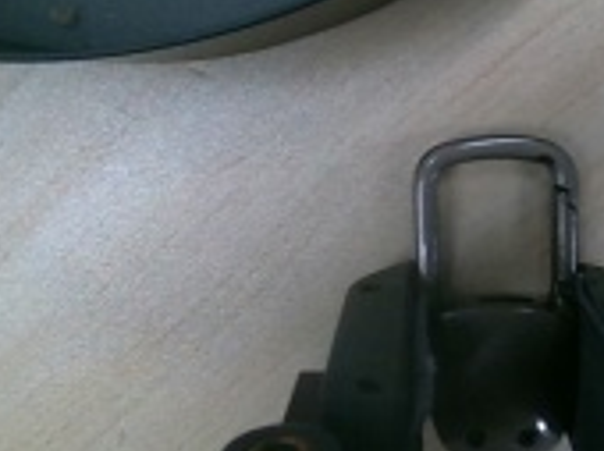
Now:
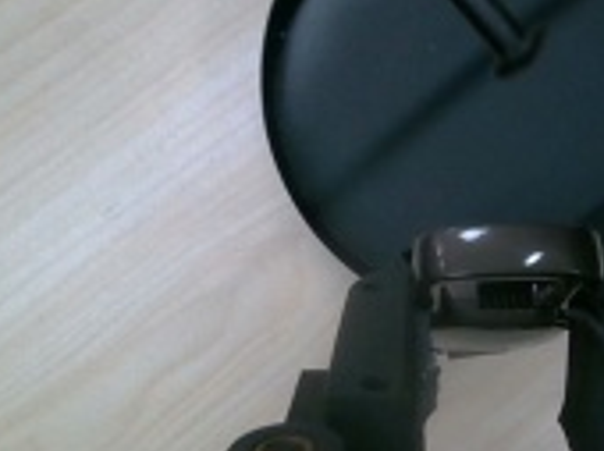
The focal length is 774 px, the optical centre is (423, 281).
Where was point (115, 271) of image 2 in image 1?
out of view
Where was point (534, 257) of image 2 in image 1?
moved
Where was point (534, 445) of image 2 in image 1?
hidden
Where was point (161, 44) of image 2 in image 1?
out of view
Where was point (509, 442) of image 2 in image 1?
hidden
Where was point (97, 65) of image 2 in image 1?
out of view
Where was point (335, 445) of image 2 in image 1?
on the gripper
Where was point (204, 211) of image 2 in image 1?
out of view
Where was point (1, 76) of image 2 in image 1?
out of view
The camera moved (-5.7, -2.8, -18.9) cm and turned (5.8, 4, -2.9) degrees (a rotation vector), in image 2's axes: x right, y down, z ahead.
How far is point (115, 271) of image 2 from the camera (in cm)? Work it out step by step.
In image 1: out of view, so can't triangulate
Depth ≈ 27.7 cm
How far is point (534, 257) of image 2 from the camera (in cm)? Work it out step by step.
In image 1: it moved, so can't triangulate
Depth ≈ 10.4 cm
